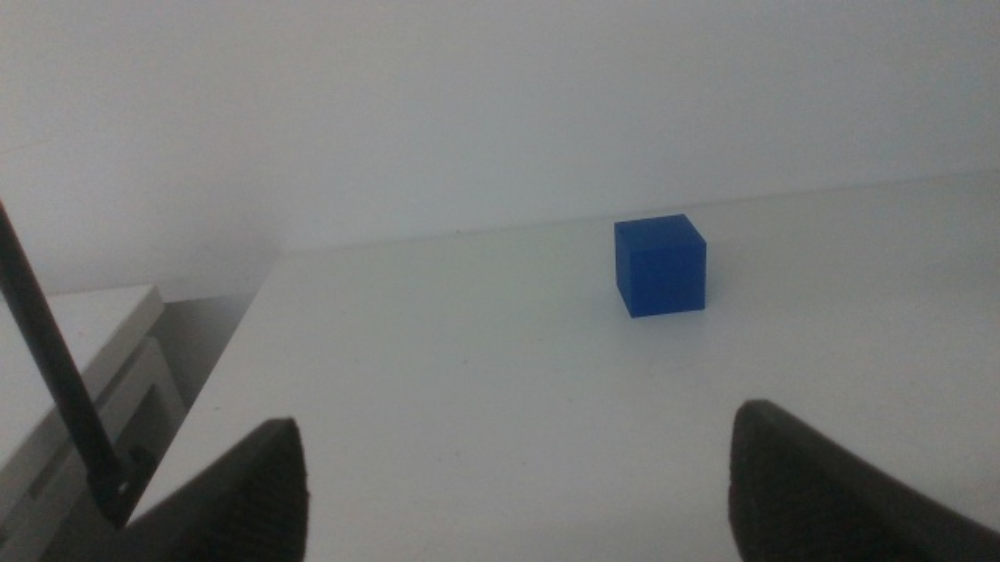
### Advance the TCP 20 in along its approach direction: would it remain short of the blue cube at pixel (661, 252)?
No.

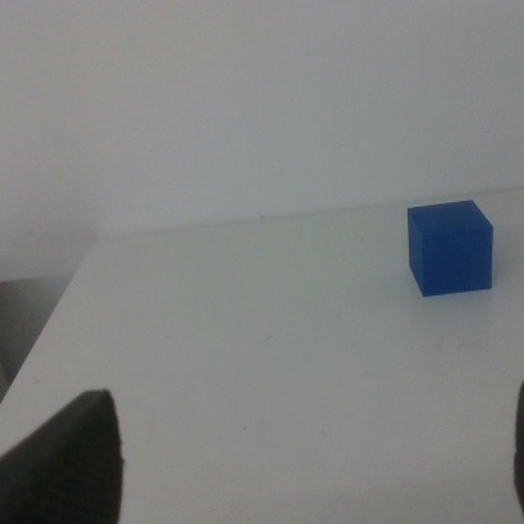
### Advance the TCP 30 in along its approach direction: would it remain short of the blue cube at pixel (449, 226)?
No.

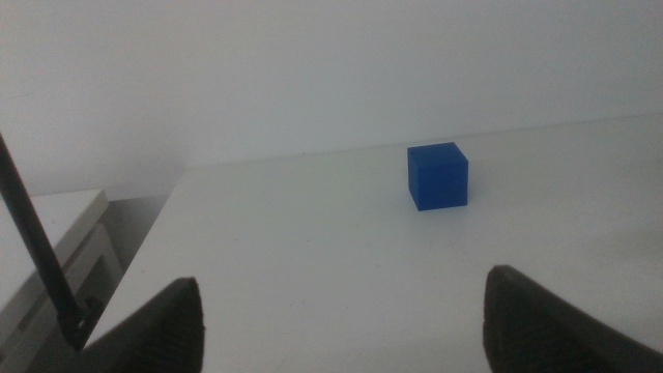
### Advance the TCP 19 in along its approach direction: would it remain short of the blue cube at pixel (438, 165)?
No.

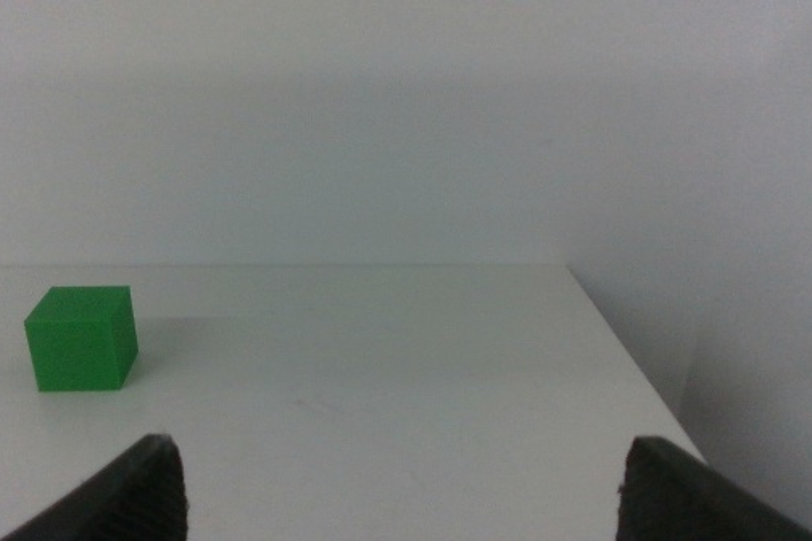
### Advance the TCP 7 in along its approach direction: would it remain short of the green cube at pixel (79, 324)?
Yes.

